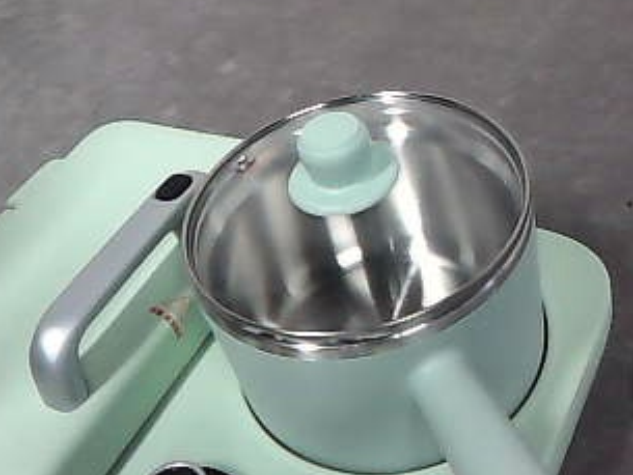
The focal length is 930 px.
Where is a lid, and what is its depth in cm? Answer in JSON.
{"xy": [358, 225], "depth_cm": 40.8}
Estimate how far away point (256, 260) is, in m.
0.42
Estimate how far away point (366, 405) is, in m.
0.38
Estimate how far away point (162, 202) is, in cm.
48.5
